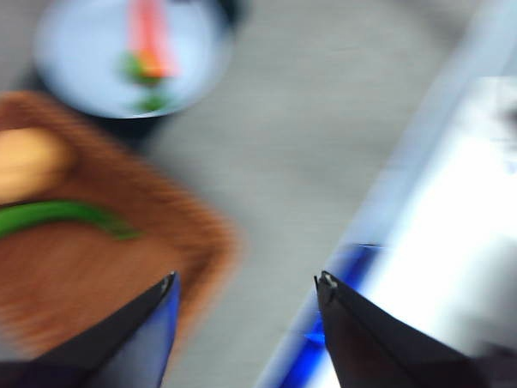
The basket at [98, 284] left or right of gripper? left
Would you say the claw sits to the left of the plate at [81, 69]? Nope.
camera frame: the location of the basket at [98, 284] relative to the carrot at [149, 39], as left/right, up/down, forward/back distances? Measure in mm. Roughly is fine. 30 to the left; 286 down; 86 back
Which way, up or down in the image, would the basket at [98, 284] have to slide to end up at the plate at [81, 69]? up
